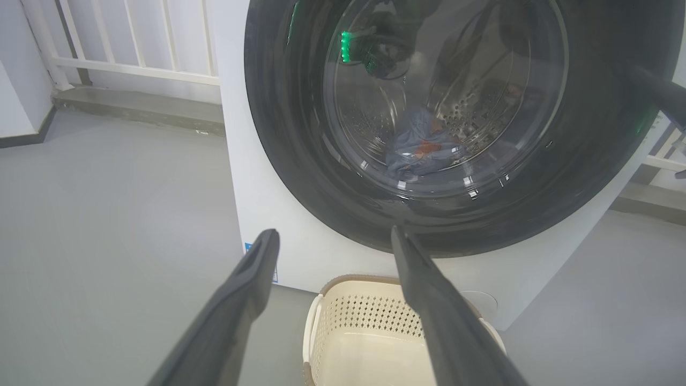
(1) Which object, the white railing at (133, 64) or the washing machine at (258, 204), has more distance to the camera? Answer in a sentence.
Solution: Comparing how far the white railing at (133, 64) and the washing machine at (258, 204) are from the camera, the farther is the white railing.
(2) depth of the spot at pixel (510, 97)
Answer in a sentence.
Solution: The camera sees the spot at pixel (510, 97) at a depth of 0.33 meters.
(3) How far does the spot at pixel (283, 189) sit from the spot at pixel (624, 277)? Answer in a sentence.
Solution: The direct distance between the spot at pixel (624, 277) and the spot at pixel (283, 189) works out to 1.09 meters.
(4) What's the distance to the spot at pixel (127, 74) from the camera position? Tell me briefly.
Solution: The depth of the spot at pixel (127, 74) is 1.30 meters.
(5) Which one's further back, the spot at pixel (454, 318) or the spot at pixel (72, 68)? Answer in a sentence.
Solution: Comparing the spot at pixel (454, 318) with the spot at pixel (72, 68), the object at greater depth is the spot at pixel (72, 68).
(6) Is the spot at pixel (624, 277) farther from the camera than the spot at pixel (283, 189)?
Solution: Yes
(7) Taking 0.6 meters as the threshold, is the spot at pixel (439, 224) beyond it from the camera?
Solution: No
